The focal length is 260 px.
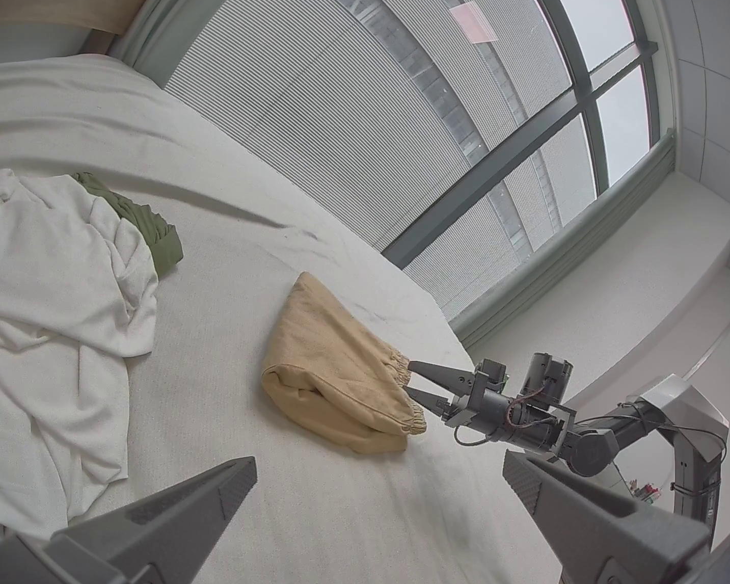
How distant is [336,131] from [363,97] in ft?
0.616

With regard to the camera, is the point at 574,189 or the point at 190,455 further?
the point at 574,189

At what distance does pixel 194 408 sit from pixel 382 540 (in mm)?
229

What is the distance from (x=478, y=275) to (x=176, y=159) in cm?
167.1

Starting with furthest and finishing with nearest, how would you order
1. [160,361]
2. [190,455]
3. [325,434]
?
[325,434], [160,361], [190,455]

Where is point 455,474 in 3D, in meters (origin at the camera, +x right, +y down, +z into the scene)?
(0.158, 0.314, 0.377)

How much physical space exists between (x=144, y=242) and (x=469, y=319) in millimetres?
1822

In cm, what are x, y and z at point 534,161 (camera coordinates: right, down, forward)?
(94.1, -76.7, 127.1)

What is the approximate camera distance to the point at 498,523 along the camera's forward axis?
1.136ft

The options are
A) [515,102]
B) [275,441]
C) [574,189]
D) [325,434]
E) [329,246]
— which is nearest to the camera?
[275,441]

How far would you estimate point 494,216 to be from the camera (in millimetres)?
1432

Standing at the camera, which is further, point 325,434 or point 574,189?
point 574,189

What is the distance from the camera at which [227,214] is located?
1.443 feet

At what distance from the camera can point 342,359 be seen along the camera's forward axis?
1.012 ft

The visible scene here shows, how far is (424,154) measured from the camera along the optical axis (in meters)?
1.234

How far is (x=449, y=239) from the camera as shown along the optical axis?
4.782ft

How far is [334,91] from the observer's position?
3.125ft

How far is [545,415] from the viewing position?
26.6 centimetres

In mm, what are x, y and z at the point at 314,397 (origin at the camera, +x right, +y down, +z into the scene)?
(-52, 107, 253)

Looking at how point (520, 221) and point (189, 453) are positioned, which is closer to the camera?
point (189, 453)

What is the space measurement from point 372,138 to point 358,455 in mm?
1224

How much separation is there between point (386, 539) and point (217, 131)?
1.102 meters

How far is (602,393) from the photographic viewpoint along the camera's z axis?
1544 mm
